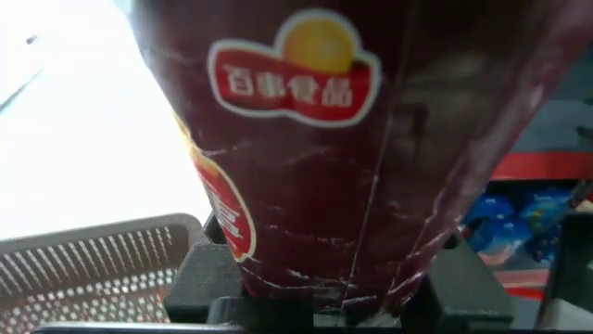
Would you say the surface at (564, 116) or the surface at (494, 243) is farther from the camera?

the surface at (494, 243)

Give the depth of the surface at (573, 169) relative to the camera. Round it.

18 inches

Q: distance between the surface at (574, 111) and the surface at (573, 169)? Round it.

4 inches

